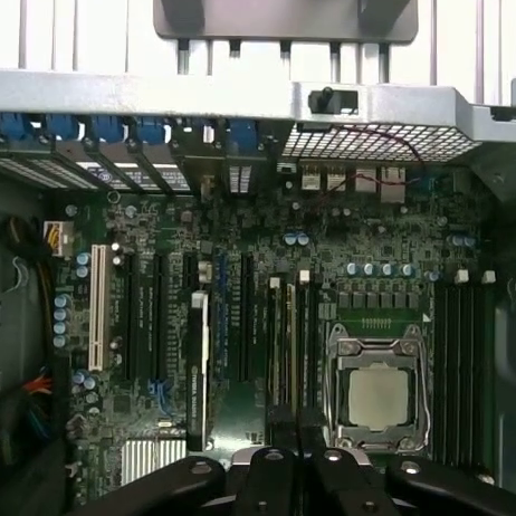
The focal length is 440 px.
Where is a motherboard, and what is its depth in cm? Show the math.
Position in the image: (261, 278)
Edges: (55, 350), (435, 314)
Apparent span = sqrt((435 - 55)**2 + (350 - 314)**2) = 382 px
Real span ~ 27.4 cm
Depth = focal length * real span / apparent span = 440 * 27.4 / 382 = 31.6 cm
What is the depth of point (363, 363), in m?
0.318
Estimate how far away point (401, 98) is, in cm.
17.6
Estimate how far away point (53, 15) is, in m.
0.335
